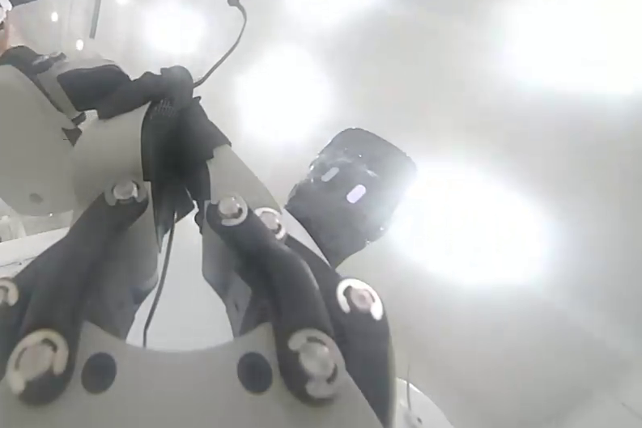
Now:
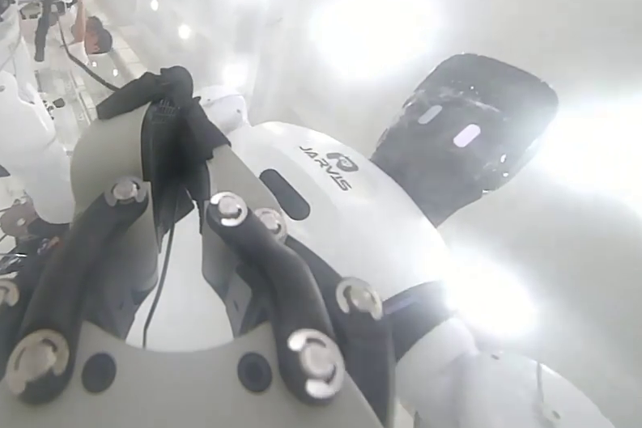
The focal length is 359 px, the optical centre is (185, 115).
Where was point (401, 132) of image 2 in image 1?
[307, 187]
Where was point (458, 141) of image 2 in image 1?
[350, 197]
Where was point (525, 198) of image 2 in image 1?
[391, 258]
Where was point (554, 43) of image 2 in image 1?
[412, 129]
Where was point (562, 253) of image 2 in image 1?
[417, 309]
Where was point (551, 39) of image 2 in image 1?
[410, 125]
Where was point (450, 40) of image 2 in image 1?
[338, 116]
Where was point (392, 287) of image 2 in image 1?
hidden
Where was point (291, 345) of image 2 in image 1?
on the gripper
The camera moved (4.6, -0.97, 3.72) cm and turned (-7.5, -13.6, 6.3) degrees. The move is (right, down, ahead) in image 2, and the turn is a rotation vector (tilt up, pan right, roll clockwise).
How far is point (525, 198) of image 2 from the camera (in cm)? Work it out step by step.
In image 1: (391, 258)
Lens distortion: small
Corrected for the turn = (391, 258) rotated by (7.5, 13.6, -6.3) degrees = (527, 196)
Parallax in x = 527 − 525 = 2 px, too small to triangulate
Depth by eye ≈ 292.0 cm
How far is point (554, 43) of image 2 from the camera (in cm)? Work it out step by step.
In image 1: (412, 129)
Lens distortion: small
Corrected for the turn = (412, 129) rotated by (7.5, 13.6, -6.3) degrees = (556, 44)
Parallax in x = 556 − 554 = 2 px, too small to triangulate
Depth by eye ≈ 258.3 cm
